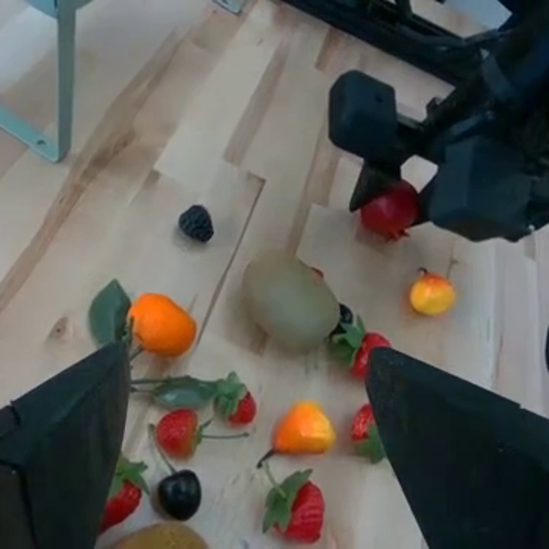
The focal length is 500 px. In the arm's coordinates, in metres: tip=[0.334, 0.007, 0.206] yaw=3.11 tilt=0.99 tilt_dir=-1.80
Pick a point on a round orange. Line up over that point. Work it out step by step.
Round orange: pixel (165, 328)
Spot straight below the gripper: (125, 510)
Offset right in the picture ~ 0.011 m
Offset up in the picture ~ 0.093 m
Picture right, in the arm's axes = (cos(yaw), sin(yaw)) = (cos(3.11), sin(3.11)) = (-1.000, 0.032)
Picture up, in the arm's axes = (-sin(yaw), cos(yaw)) = (-0.032, -1.000)
Move = offset right * picture right + offset up * picture up = 0.011 * (-1.000, 0.032) + 0.093 * (-0.032, -1.000) = (-0.014, -0.093) m
Target = tip + move = (0.334, 0.007) + (-0.014, -0.093) = (0.320, -0.086) m
Distance to move = sqrt((-0.014)**2 + (-0.093)**2) = 0.094 m
Lined up to begin with (within 0.02 m)? 0.094 >= 0.02, so no
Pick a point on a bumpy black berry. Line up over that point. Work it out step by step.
Bumpy black berry: pixel (195, 220)
Spot straight below the gripper: (125, 510)
Offset right in the picture ~ 0.031 m
Offset up in the picture ~ 0.193 m
Picture right, in the arm's axes = (cos(yaw), sin(yaw)) = (cos(3.11), sin(3.11)) = (-1.000, 0.032)
Picture up, in the arm's axes = (-sin(yaw), cos(yaw)) = (-0.032, -1.000)
Move = offset right * picture right + offset up * picture up = 0.031 * (-1.000, 0.032) + 0.193 * (-0.032, -1.000) = (-0.037, -0.192) m
Target = tip + move = (0.334, 0.007) + (-0.037, -0.192) = (0.297, -0.185) m
Distance to move = sqrt((-0.037)**2 + (-0.192)**2) = 0.196 m
Lined up to begin with (within 0.02 m)? 0.196 >= 0.02, so no
